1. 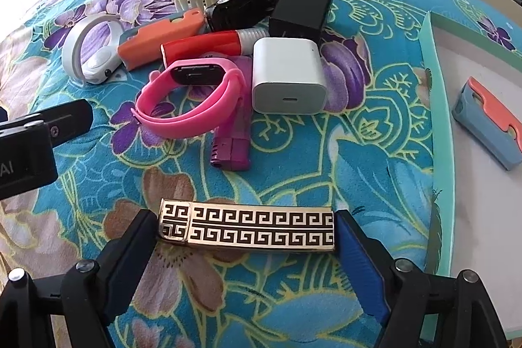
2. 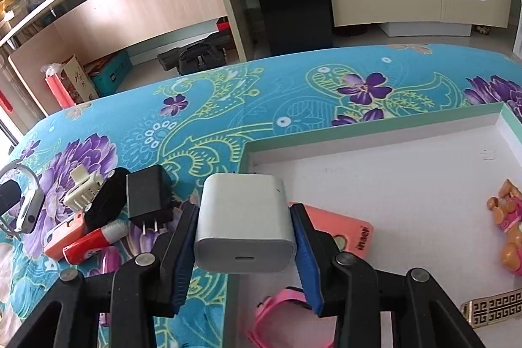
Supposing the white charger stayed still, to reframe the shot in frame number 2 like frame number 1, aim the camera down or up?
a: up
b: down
b
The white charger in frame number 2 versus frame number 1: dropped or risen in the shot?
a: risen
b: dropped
b
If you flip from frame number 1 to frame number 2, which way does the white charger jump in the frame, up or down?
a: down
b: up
a
